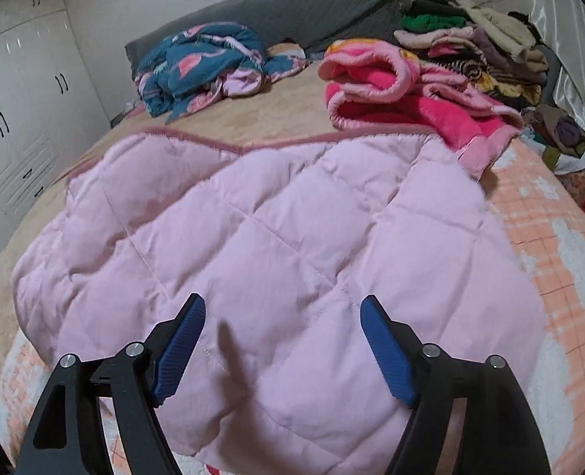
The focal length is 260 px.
<question>How far off is the surface at (375, 257) from whoever took this picture, in cm? Format: JSON</question>
<answer>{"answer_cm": 14}</answer>
<question>What is the distance between the surface at (262, 423) and the surface at (454, 108), measured point to point, in cm? Format: JSON</question>
<answer>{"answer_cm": 49}</answer>
<question>Distance, the surface at (302, 295) to the surface at (467, 323), in cm? Format: JSON</question>
<answer>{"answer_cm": 9}</answer>
